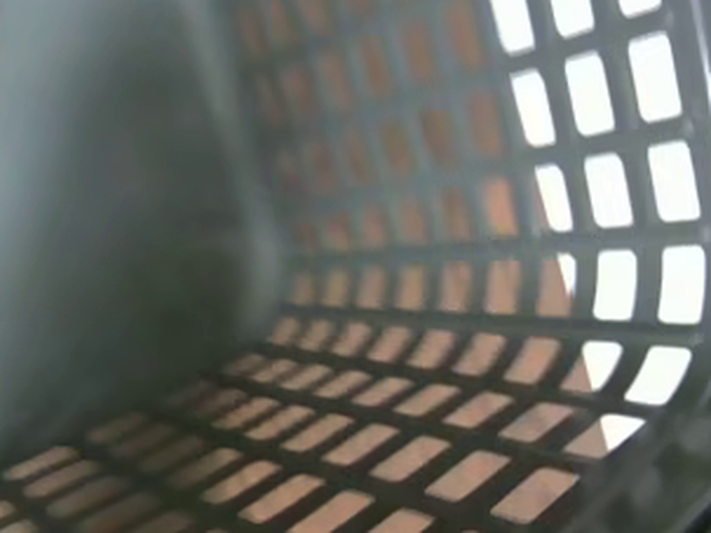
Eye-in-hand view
point x=207, y=97 depth (from camera):
36.9 centimetres
distance camera to point x=17, y=287:
31.1 centimetres
Distance (point x=17, y=287, point x=41, y=444):
6.8 centimetres
camera range to point x=233, y=167:
37.7 centimetres
